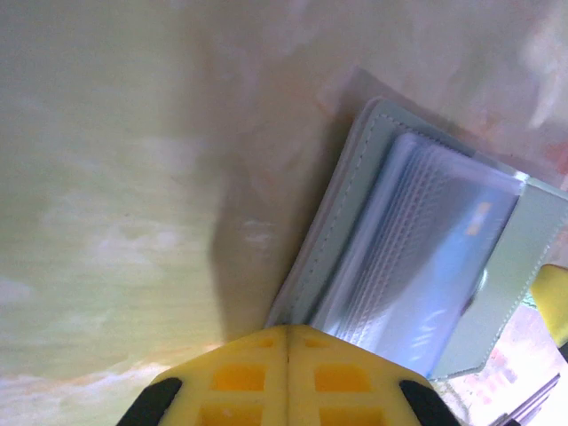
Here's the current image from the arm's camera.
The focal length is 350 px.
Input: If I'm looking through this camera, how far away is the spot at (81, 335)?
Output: around 6.3 cm
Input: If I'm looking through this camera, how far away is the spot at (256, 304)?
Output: around 8.6 cm
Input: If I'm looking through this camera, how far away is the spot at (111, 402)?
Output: around 7.3 cm
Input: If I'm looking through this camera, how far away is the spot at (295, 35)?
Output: around 6.4 cm
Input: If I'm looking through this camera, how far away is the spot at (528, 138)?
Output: around 14.2 cm
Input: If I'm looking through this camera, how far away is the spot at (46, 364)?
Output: around 6.1 cm
